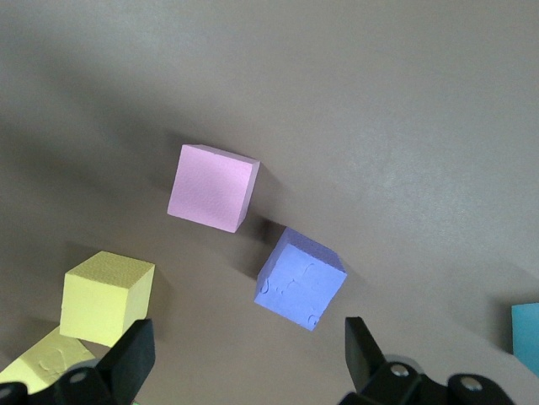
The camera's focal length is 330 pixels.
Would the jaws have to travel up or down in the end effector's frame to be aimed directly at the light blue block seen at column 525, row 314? Down.
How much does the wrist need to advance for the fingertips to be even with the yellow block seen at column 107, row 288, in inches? Approximately 4.9 inches.
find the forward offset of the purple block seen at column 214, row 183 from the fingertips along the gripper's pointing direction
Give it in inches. Approximately 4.3 inches.
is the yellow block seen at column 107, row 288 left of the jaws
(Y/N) Y.
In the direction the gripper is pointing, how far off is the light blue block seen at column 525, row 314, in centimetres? Approximately 14.8 centimetres.
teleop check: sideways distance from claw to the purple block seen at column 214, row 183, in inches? 1.3 inches left.
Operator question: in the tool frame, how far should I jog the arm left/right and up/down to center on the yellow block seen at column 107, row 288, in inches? 5.3 inches left; 1.2 inches down.
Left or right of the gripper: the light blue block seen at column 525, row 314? Right.
